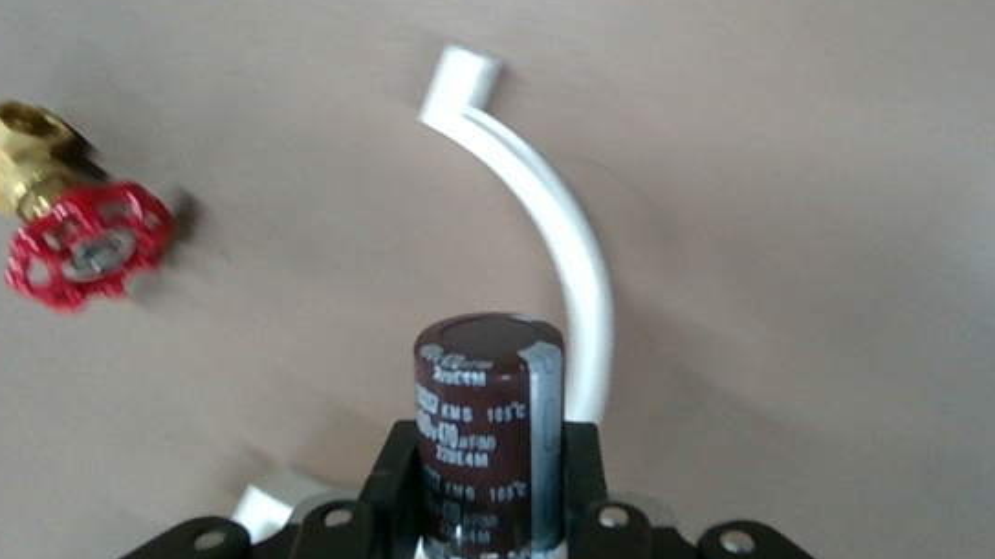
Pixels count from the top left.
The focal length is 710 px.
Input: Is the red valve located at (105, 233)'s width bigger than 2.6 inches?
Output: No
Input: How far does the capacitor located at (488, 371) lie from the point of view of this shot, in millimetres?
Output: 130
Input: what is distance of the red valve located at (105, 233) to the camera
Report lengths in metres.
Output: 0.230
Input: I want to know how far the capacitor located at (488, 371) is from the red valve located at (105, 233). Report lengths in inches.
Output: 6.6
